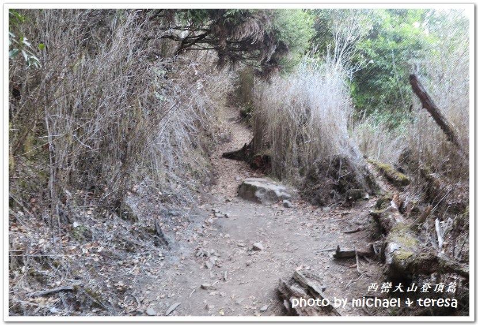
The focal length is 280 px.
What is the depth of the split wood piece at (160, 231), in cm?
290.4
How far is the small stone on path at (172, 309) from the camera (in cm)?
198.4
